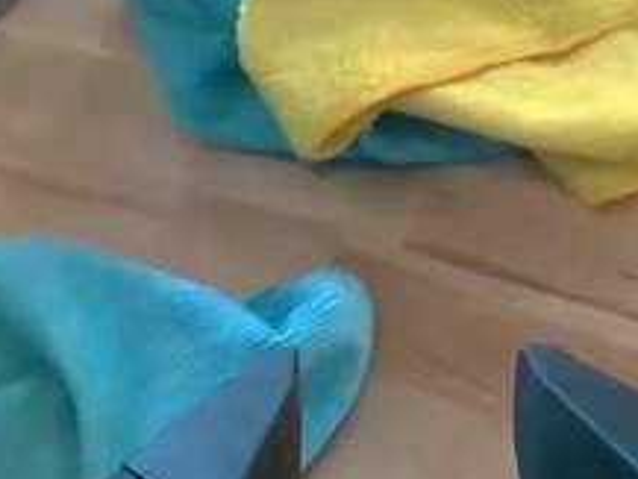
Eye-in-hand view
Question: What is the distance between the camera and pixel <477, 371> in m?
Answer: 0.294 m

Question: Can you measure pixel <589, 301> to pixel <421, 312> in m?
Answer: 0.053 m

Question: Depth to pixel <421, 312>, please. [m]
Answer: 0.309 m

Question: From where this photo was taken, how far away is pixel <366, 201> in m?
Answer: 0.338 m

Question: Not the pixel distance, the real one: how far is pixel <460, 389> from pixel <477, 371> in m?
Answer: 0.008 m

